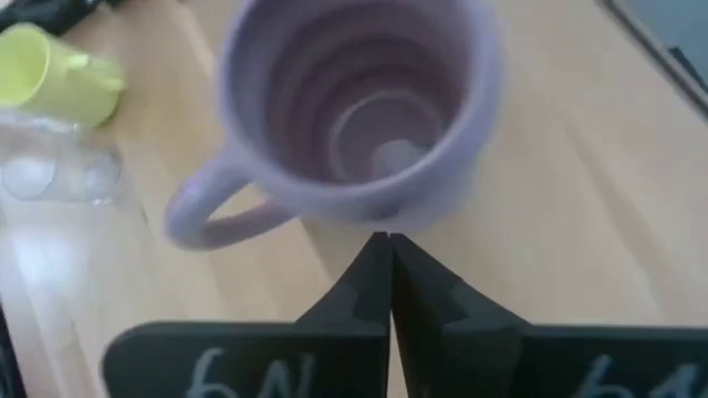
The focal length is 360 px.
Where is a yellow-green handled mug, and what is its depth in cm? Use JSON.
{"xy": [50, 71], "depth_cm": 35.7}
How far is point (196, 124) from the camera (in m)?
0.404
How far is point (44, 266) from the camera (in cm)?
42.1
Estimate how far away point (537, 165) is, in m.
0.318
